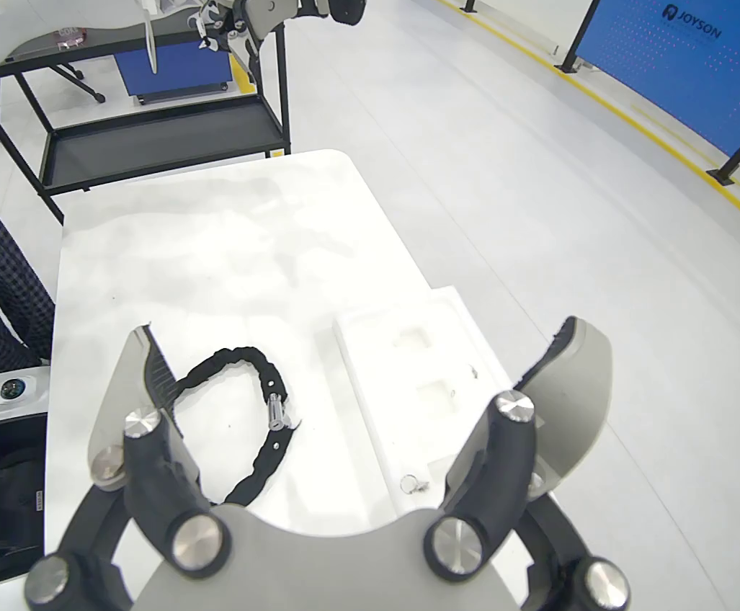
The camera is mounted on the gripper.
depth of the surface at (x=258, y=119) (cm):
114.3
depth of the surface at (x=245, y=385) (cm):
47.2
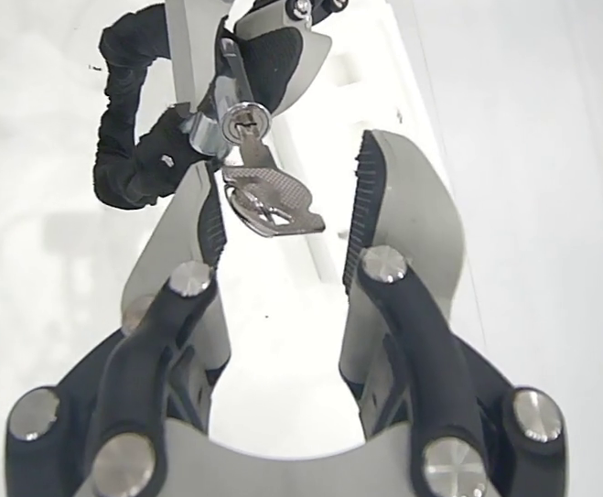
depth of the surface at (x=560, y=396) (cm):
171.2
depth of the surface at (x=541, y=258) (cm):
167.0
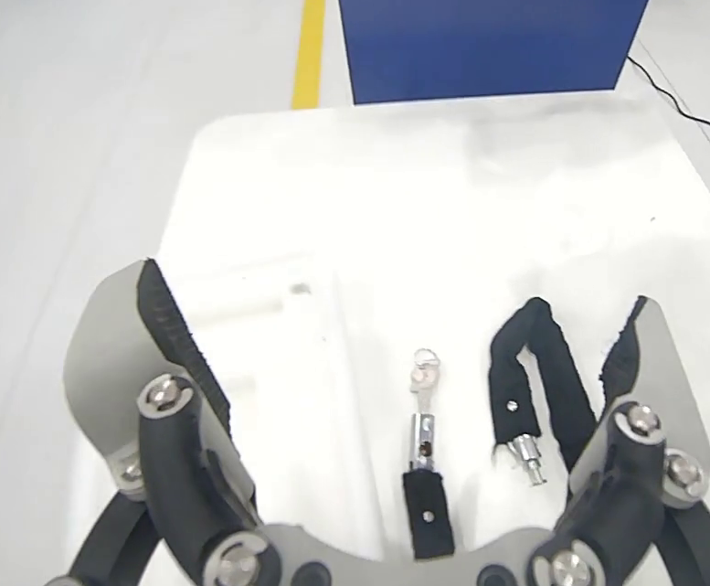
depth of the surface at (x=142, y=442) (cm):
8.3
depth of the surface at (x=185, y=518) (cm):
7.3
